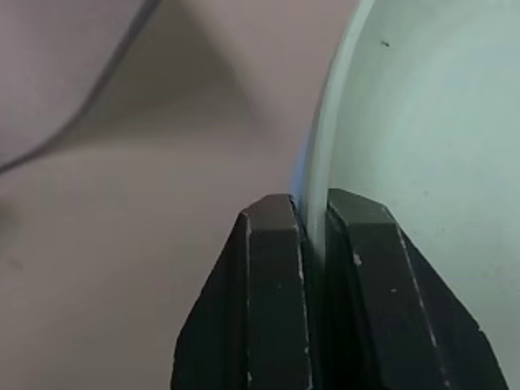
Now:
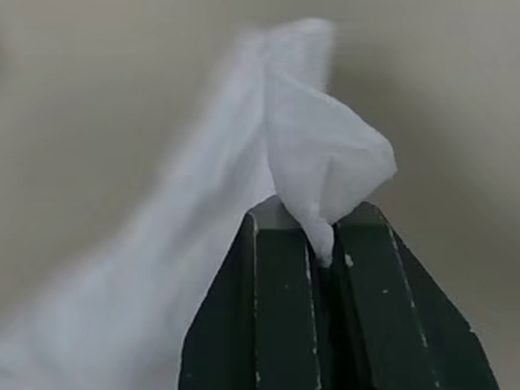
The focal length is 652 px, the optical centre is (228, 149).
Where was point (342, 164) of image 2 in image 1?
moved
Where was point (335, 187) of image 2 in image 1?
moved
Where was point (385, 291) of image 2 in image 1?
on the gripper
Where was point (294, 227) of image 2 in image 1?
on the gripper
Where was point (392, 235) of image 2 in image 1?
on the gripper
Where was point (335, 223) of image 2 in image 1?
on the gripper
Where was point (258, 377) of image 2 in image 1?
on the gripper
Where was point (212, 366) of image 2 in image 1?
on the gripper
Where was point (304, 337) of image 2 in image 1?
on the gripper
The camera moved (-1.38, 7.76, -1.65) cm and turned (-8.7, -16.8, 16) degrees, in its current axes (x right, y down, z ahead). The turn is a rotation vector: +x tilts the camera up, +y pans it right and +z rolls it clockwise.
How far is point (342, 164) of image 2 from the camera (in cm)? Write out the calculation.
In image 1: it moved, so can't triangulate
Estimated depth ≈ 8.8 cm
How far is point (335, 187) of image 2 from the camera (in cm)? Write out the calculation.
In image 1: it moved, so can't triangulate
Estimated depth ≈ 8.5 cm
